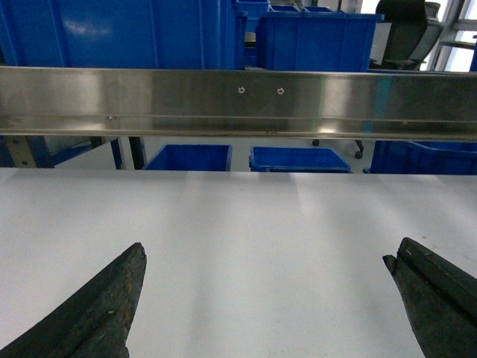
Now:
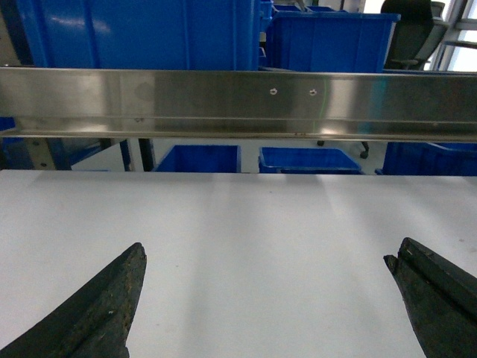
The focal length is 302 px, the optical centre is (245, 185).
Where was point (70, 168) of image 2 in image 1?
[52, 166]
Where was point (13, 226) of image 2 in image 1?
out of view
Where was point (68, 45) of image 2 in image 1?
[39, 44]
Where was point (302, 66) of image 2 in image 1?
[287, 66]
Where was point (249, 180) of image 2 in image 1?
[223, 178]
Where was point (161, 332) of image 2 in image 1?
hidden
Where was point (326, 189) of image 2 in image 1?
[298, 187]
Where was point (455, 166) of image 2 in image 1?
[437, 165]
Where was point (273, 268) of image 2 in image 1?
[233, 264]
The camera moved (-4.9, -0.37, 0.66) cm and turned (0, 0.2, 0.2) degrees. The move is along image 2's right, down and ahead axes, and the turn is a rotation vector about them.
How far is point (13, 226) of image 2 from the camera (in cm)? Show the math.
In image 1: out of view, so can't triangulate
Depth ≈ 41.6 cm
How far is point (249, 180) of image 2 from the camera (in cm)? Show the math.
In image 1: (223, 178)
Lens distortion: small
Corrected for the turn = (223, 178) rotated by (0, -0.2, -0.2) degrees = (222, 178)
Shift in x = 222 - 249 = -27 px
Pixels from centre = 222 - 245 = -23 px
Depth = (focal length · move right - pixels from centre · move ahead) / shift = (302 · (-4.9) - (-23) · 0.66) / (-27) = (-1479.8 - (-15.18)) / (-27) = -1464.62 / (-27) = 54.2 cm
